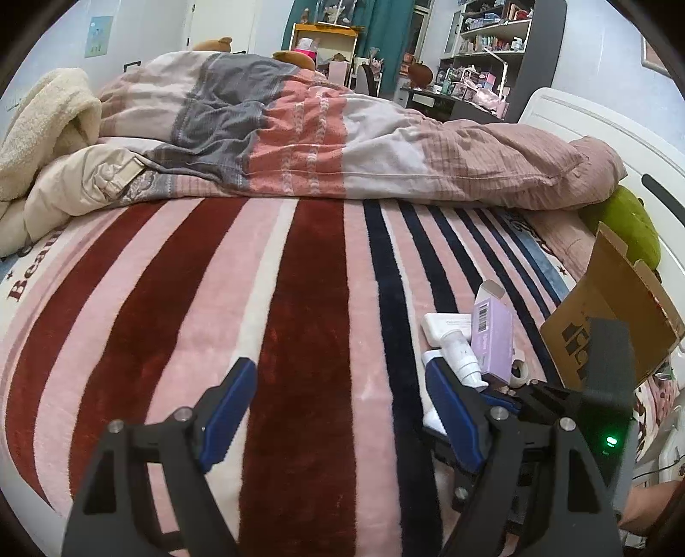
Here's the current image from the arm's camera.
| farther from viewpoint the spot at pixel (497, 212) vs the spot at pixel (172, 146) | The spot at pixel (497, 212) |
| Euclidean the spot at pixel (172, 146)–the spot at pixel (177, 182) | 82 mm |
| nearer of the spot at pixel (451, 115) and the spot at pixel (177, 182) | The spot at pixel (177, 182) |
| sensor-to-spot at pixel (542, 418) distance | 134 mm |
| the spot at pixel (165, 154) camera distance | 326 mm |
